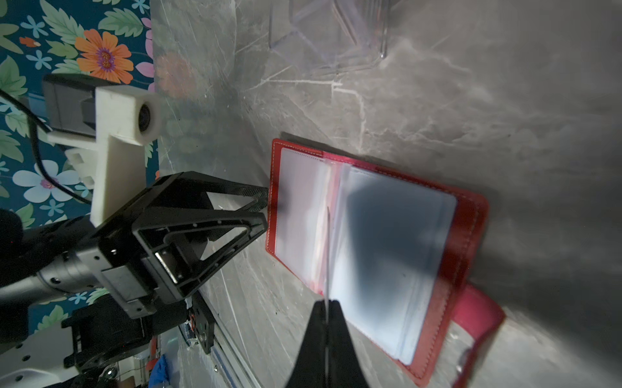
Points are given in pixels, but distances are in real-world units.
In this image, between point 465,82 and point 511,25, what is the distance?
0.023 m

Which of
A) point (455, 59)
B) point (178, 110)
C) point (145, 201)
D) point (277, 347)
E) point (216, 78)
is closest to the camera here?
point (455, 59)

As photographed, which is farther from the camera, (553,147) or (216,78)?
(216,78)

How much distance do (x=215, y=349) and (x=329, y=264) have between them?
34.2cm

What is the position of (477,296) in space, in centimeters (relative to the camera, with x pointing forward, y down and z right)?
(10.2, 4.7, 7.1)

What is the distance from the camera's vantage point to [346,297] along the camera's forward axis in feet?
0.494

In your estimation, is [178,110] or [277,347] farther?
[178,110]

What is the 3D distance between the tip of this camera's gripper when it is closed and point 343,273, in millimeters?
58

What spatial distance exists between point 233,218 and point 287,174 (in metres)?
0.053

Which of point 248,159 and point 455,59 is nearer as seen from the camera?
point 455,59

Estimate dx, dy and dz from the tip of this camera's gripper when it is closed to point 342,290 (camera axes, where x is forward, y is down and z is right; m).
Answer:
(0.058, 0.017, 0.014)

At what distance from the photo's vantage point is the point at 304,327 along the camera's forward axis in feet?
0.650

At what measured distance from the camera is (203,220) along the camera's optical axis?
156 mm

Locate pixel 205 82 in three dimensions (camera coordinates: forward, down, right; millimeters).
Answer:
(294, -133, -160)

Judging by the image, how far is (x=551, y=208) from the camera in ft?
0.277

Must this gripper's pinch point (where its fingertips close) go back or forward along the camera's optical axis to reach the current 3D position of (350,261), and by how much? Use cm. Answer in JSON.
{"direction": "forward", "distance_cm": 5.2}

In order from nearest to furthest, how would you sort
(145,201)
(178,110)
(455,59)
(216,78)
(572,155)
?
(572,155), (455,59), (145,201), (216,78), (178,110)

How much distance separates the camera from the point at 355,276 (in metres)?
0.144

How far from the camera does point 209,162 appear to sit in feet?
1.023

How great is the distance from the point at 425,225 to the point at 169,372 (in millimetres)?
125

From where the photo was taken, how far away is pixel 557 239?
0.276 ft

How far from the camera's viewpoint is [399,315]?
12.5 centimetres

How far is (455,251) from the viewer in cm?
10.5

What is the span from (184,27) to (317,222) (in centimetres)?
36.3

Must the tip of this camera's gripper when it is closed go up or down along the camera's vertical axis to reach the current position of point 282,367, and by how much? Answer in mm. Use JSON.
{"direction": "down", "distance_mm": 127}

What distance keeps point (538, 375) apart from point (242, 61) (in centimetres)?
29.7

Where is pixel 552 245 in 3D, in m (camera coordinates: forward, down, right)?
(0.085, 0.021, 0.089)
